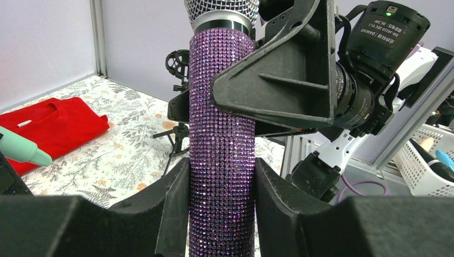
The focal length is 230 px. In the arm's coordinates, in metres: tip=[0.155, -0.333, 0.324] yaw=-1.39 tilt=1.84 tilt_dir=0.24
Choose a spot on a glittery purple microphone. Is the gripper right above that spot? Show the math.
Glittery purple microphone: pixel (222, 19)
Spot straight below the gripper: (224, 159)
Error right in the image ~ -0.018 m
Error up in the image ~ 0.029 m
Image right, in the arm's axes = (cos(yaw), sin(yaw)) = (cos(-1.39), sin(-1.39)) = (0.180, -0.984)
Image up, in the arm's axes = (-sin(yaw), cos(yaw)) = (0.984, 0.180)
Move = error right * image right + error up * image up = -0.018 * (0.180, -0.984) + 0.029 * (0.984, 0.180) = (0.025, 0.023) m
New position = tip + move = (0.155, -0.333) + (0.025, 0.023) = (0.180, -0.310) m
Length of the move = sqrt(0.025**2 + 0.023**2) = 0.034 m
Lined up (within 0.02 m)? 0.034 >= 0.02, so no
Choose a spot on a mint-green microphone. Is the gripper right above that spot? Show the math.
Mint-green microphone: pixel (19, 149)
Spot straight below the gripper: (224, 159)
Error right in the image ~ -0.254 m
Error up in the image ~ 0.126 m
Image right, in the arm's axes = (cos(yaw), sin(yaw)) = (cos(-1.39), sin(-1.39)) = (0.180, -0.984)
Image up, in the arm's axes = (-sin(yaw), cos(yaw)) = (0.984, 0.180)
Move = error right * image right + error up * image up = -0.254 * (0.180, -0.984) + 0.126 * (0.984, 0.180) = (0.078, 0.273) m
New position = tip + move = (0.155, -0.333) + (0.078, 0.273) = (0.233, -0.060) m
Length of the move = sqrt(0.078**2 + 0.273**2) = 0.284 m
Lined up (within 0.02 m)? 0.284 >= 0.02, so no
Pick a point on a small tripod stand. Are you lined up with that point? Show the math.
Small tripod stand: pixel (177, 58)
Spot straight below the gripper: (224, 159)
Error right in the image ~ -0.097 m
Error up in the image ~ 0.396 m
Image right, in the arm's axes = (cos(yaw), sin(yaw)) = (cos(-1.39), sin(-1.39)) = (0.180, -0.984)
Image up, in the arm's axes = (-sin(yaw), cos(yaw)) = (0.984, 0.180)
Move = error right * image right + error up * image up = -0.097 * (0.180, -0.984) + 0.396 * (0.984, 0.180) = (0.372, 0.167) m
New position = tip + move = (0.155, -0.333) + (0.372, 0.167) = (0.527, -0.166) m
Length of the move = sqrt(0.372**2 + 0.167**2) = 0.408 m
Lined up (within 0.02 m)? 0.408 >= 0.02, so no
